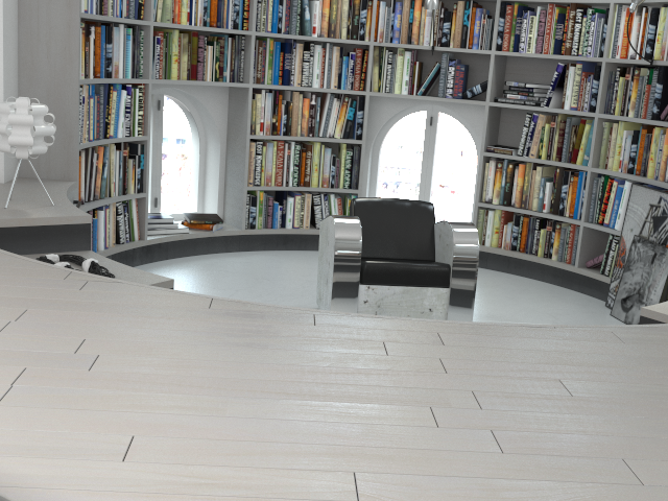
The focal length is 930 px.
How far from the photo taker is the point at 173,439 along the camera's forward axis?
1.99m

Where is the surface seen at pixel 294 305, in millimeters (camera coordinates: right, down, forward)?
(-243, 343, 5770)

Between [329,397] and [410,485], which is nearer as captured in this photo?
[410,485]

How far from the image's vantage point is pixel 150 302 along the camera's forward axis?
10.0 feet

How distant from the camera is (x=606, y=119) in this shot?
21.4 feet

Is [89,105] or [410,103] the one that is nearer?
[89,105]

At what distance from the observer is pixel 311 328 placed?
289 cm

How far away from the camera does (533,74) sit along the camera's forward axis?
7141mm

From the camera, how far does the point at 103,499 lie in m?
1.71

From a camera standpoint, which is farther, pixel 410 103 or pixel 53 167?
pixel 410 103

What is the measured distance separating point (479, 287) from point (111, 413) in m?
4.75

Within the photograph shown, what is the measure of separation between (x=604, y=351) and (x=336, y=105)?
15.3 ft

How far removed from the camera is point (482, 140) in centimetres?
710

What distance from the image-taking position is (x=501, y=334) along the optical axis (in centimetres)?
298

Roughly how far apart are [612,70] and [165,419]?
204 inches

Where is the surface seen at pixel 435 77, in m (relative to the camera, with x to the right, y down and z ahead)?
(0.80, -1.35, 7.27)

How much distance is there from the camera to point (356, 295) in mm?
5094

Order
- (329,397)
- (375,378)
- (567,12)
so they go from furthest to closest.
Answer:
(567,12)
(375,378)
(329,397)

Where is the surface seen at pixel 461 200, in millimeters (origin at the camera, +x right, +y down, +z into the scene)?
(4491, -1736, 32457)

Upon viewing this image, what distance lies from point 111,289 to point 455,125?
29.5 meters

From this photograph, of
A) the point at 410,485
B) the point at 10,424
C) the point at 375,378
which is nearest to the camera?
the point at 410,485

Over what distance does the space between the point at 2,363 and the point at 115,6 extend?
13.1 ft

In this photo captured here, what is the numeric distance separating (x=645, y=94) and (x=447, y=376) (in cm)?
424
